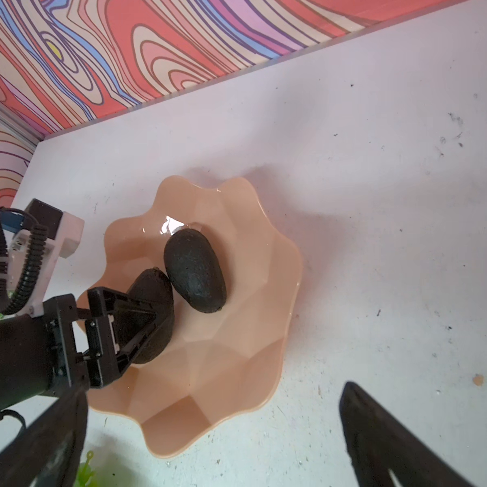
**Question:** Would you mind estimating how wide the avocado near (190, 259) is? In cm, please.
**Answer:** around 5.6 cm

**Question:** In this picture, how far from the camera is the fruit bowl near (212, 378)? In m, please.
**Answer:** around 0.266 m

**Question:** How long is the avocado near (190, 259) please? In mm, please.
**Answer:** around 94 mm

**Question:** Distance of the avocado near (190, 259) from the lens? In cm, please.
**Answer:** around 28.9 cm

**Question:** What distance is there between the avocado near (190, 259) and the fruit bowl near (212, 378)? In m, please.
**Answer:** around 0.112 m

